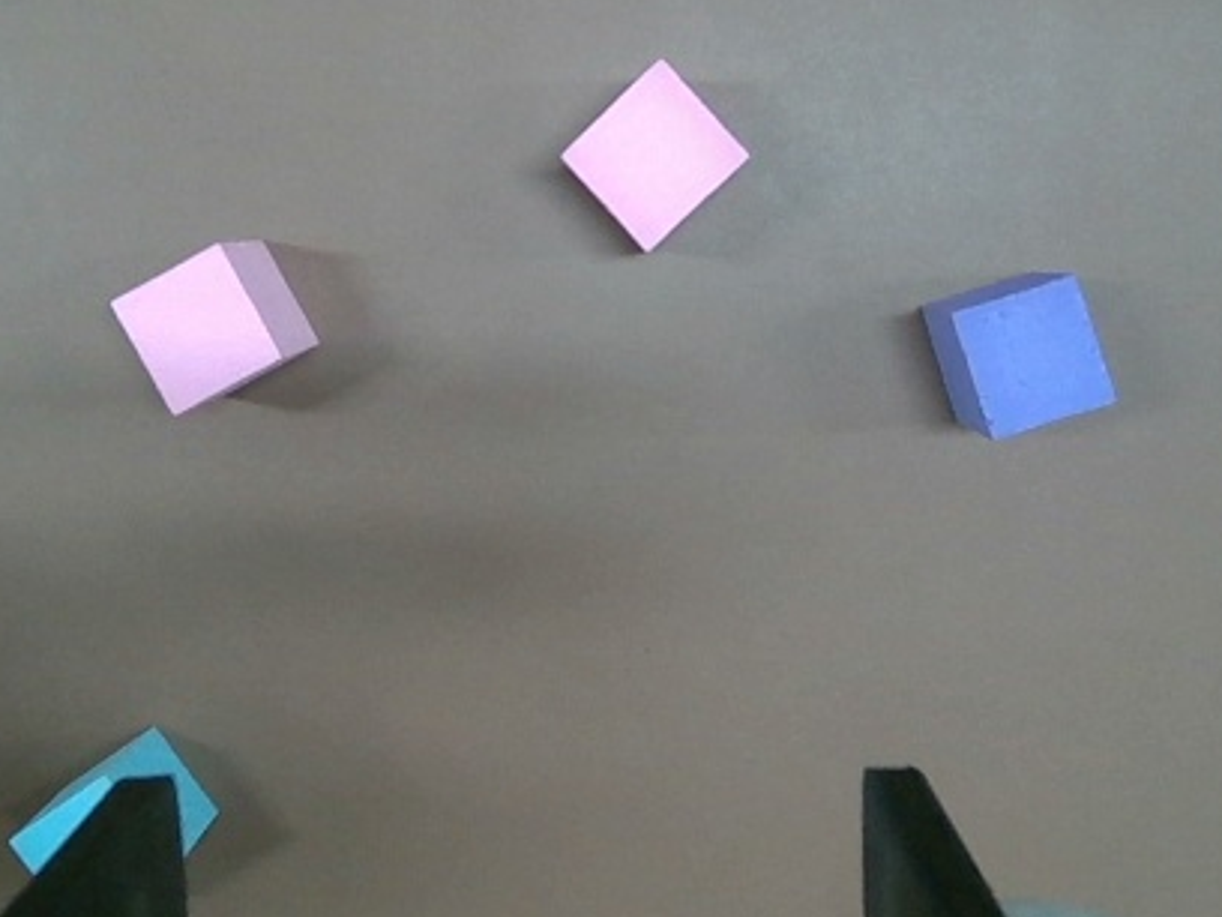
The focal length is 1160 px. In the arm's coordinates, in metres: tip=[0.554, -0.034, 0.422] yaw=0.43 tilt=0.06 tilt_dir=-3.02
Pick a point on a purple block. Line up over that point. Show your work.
Purple block: pixel (1019, 346)
Spot straight below the gripper: (623, 401)
Gap right in the image ≈ 0.178 m
Gap up in the image ≈ 0.031 m
Image right, in the arm's axes = (cos(yaw), sin(yaw)) = (cos(0.43), sin(0.43)) = (0.909, 0.417)
Image up, in the arm's axes = (-sin(yaw), cos(yaw)) = (-0.417, 0.909)
Move = gap right × image right + gap up × image up = 0.178 × (0.909, 0.417) + 0.031 × (-0.417, 0.909) = (0.149, 0.102) m
Goal = tip + move = (0.554, -0.034) + (0.149, 0.102) = (0.703, 0.068) m
Distance to move = √(0.149² + 0.102²) = 0.181 m
Already lined up (within 0.02 m)? 0.181 ≥ 0.02, so no
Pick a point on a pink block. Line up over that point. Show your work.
Pink block: pixel (651, 157)
Spot straight below the gripper: (623, 401)
Gap right in the image ≈ 0.016 m
Gap up in the image ≈ 0.116 m
Image right, in the arm's axes = (cos(yaw), sin(yaw)) = (cos(0.43), sin(0.43)) = (0.909, 0.417)
Image up, in the arm's axes = (-sin(yaw), cos(yaw)) = (-0.417, 0.909)
Move = gap right × image right + gap up × image up = 0.016 × (0.909, 0.417) + 0.116 × (-0.417, 0.909) = (-0.034, 0.112) m
Goal = tip + move = (0.554, -0.034) + (-0.034, 0.112) = (0.520, 0.078) m
Distance to move = √((-0.034)² + 0.112²) = 0.117 m
Already lined up (within 0.02 m)? 0.117 ≥ 0.02, so no
